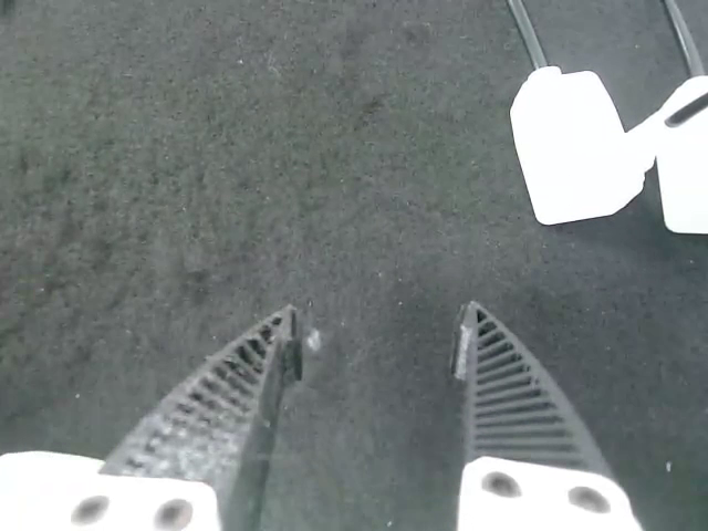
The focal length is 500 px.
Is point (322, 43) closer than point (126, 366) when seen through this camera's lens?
No

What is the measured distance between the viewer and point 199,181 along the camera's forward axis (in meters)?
0.19

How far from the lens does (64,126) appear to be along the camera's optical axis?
0.20 metres

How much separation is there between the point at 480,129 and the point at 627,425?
4.33 inches

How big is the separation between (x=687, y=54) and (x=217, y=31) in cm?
18.7

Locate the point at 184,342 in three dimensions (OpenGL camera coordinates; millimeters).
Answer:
(-56, -29, -172)

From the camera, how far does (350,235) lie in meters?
0.18

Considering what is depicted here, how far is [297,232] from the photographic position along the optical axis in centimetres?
18.1

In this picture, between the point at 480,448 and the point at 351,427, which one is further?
the point at 351,427

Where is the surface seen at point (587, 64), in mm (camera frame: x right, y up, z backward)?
(91, 73, -192)

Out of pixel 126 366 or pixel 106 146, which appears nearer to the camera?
pixel 126 366

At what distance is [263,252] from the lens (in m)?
0.18

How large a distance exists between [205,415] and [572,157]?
13.4cm

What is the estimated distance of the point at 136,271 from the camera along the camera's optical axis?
0.18m

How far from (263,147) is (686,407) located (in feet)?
0.54

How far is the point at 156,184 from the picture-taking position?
193 millimetres

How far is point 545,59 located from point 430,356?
123 millimetres

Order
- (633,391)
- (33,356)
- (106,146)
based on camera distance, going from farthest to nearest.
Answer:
(106,146) > (33,356) > (633,391)

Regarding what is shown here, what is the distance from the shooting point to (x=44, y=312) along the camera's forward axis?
7.10 inches

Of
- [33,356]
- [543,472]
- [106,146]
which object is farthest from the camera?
[106,146]

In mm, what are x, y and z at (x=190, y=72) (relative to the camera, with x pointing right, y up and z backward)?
(-64, 76, -207)

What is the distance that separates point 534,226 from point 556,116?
1.45 inches

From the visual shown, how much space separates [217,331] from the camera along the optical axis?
0.17 m
